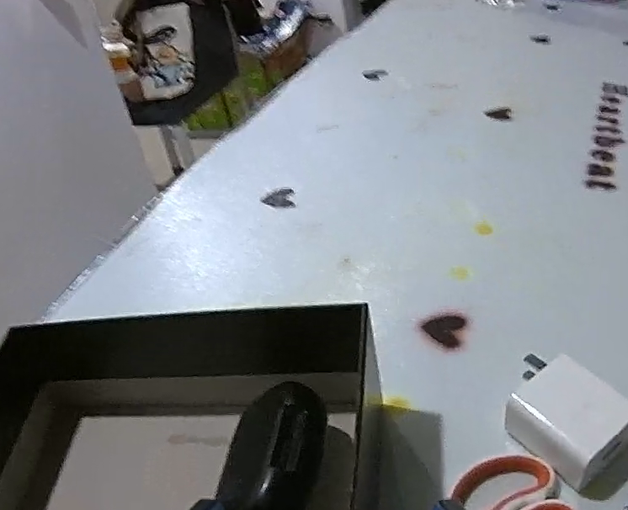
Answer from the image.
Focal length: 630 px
[request] dist the black open box at x=184, y=333 to the black oval case at x=274, y=448? Give it in inches. Number only.
[reply] 3.0
[request] Taking the black oval case at x=274, y=448 as the closer one, how much farther is the spot at x=627, y=348? Give it in inches. Number only.
[reply] 2.3
[request] So is the black open box at x=184, y=333 further from the camera than 20 in, would you say? (yes/no)
[reply] No.
[request] So how far away from us is the white charger at x=571, y=419 in this picture? Give it in inches. Number only.
[reply] 9.8
[request] What's the distance from my viewpoint to the spot at x=341, y=226? Give it in inches. Number only.
[reply] 17.4
[request] Find the distance between the spot at x=170, y=172 and the white charger at x=571, y=419. Give it in inches. Number only.
[reply] 78.3
[request] Of the spot at x=96, y=312 and the spot at x=170, y=172, which is a longer way from the camera?
[reply] spot at x=170, y=172
[request] Estimate, in the real 3D scene, the distance from the spot at x=627, y=348 to the spot at x=365, y=353. Give it in inches. Number only.
[reply] 6.4
